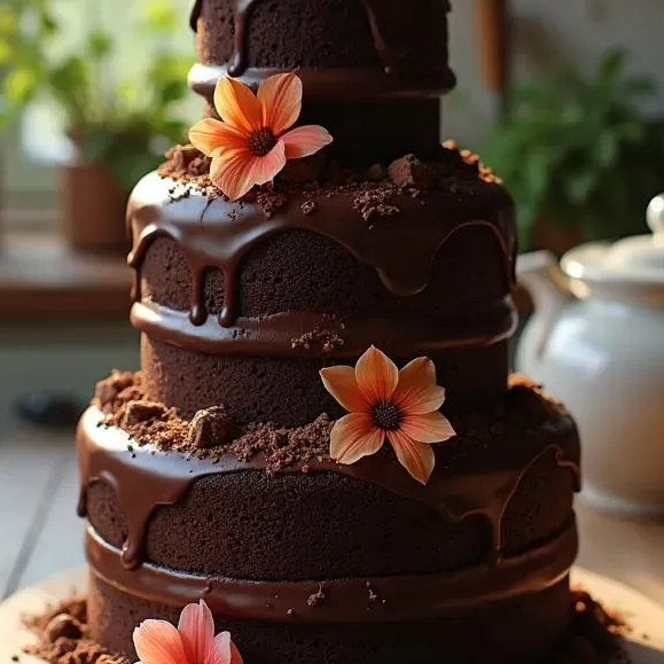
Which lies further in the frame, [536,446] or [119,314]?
[119,314]

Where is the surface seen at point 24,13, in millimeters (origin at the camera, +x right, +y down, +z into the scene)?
(-491, -509, 2740)

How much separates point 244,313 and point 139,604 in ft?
0.77

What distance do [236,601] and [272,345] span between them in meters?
0.18

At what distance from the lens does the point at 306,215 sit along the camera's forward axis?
120cm

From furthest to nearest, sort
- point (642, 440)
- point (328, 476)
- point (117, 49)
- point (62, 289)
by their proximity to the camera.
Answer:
point (117, 49) > point (62, 289) > point (642, 440) > point (328, 476)

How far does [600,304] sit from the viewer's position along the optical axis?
1800mm

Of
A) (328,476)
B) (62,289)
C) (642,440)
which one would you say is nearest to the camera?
(328,476)

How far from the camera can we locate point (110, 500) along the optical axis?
1.31m

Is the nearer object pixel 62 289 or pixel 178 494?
pixel 178 494

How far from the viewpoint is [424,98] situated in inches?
50.7

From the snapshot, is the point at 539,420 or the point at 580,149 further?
the point at 580,149

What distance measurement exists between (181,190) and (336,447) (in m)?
0.23

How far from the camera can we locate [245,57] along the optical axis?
1.26 m

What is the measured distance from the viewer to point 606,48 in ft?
9.15

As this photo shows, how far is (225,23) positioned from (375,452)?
0.34m

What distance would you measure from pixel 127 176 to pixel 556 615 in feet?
4.63

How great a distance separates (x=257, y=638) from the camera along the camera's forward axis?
1.24 meters

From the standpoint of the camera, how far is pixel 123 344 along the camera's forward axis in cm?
248

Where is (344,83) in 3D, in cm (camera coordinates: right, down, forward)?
(1, -18, 124)

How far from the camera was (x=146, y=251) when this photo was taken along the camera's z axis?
1310 millimetres

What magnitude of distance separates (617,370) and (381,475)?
606 millimetres

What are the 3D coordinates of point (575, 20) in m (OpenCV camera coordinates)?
(0.39, -0.50, 2.78)
